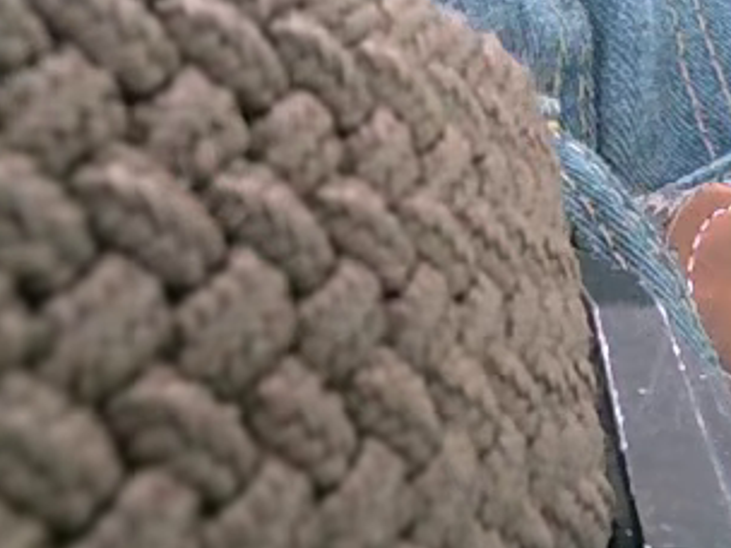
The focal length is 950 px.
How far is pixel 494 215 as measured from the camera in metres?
0.061

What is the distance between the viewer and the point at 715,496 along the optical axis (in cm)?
6.2

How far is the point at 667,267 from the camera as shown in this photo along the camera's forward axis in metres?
0.103

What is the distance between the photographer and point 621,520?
2.41 inches

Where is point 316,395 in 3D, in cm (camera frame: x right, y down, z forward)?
(-0.3, 0.6, 5.2)

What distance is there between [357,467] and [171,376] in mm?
11

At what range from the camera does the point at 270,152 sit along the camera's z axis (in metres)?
0.053

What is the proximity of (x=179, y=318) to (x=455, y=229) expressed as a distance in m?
0.018

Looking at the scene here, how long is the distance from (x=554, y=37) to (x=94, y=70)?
0.076 meters

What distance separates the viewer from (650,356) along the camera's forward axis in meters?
0.071

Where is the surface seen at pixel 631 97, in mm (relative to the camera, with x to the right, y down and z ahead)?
(35, -23, 120)

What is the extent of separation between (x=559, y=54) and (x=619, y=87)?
0.44 inches

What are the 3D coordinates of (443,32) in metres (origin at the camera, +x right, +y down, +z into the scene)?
(0.005, -0.016, 0.062)

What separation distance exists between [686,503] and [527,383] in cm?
1.4

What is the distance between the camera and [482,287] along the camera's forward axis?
2.29 inches

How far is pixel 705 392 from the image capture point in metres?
0.069

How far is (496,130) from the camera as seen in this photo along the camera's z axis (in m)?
0.063

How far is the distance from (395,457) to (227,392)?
0.033ft
